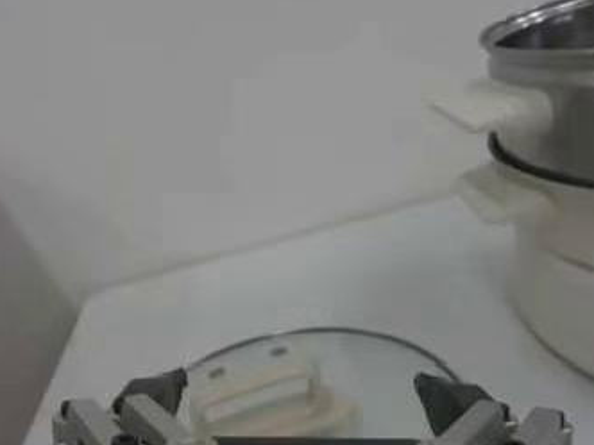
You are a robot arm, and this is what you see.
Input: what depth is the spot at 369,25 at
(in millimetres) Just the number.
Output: 642
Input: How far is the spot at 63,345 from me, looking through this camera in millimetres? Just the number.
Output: 739
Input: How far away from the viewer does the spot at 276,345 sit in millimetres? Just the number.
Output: 512
